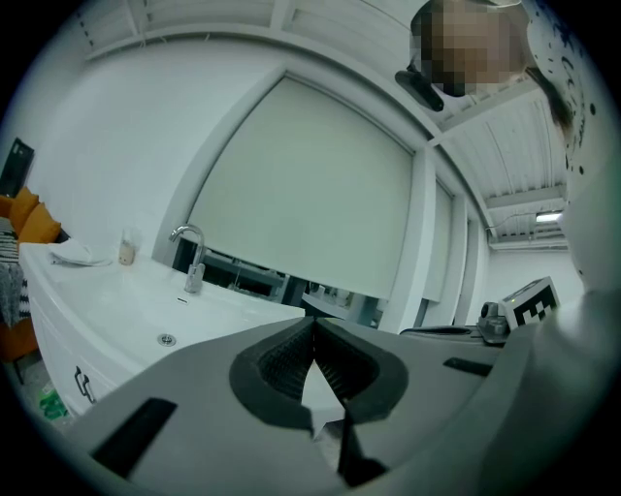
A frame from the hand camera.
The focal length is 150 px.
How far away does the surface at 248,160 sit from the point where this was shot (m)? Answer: About 0.72m from the camera.
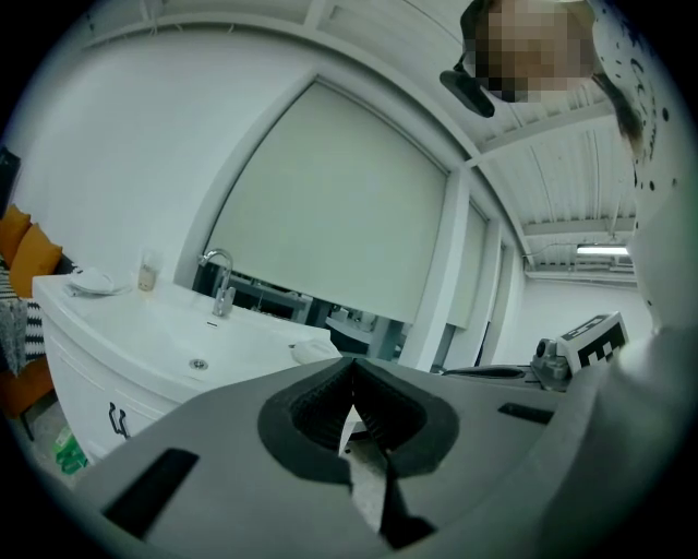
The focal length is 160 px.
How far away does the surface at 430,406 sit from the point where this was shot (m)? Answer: About 0.05m from the camera.
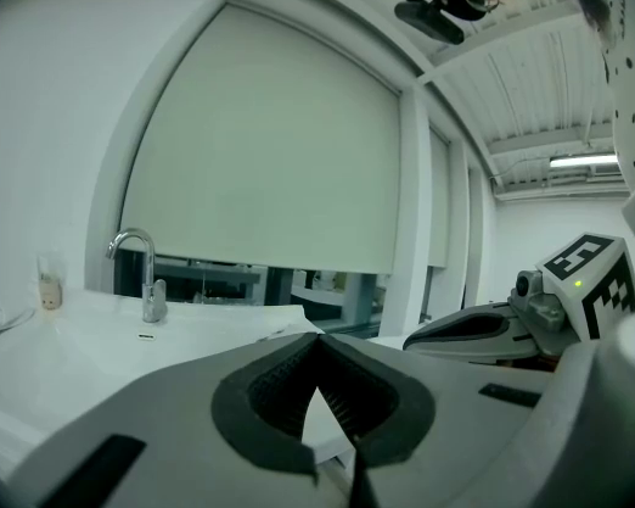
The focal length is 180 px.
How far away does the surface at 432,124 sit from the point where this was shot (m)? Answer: About 1.41m from the camera.
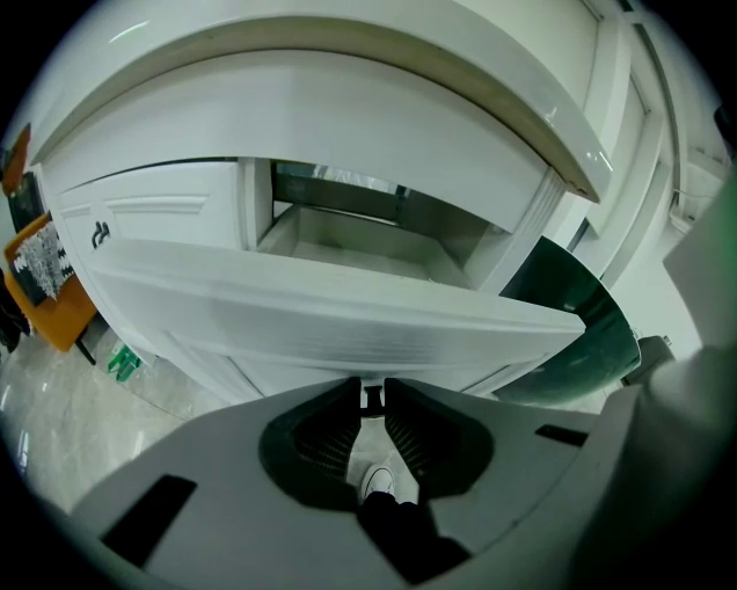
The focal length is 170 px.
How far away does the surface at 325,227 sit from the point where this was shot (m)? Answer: About 0.27m from the camera.
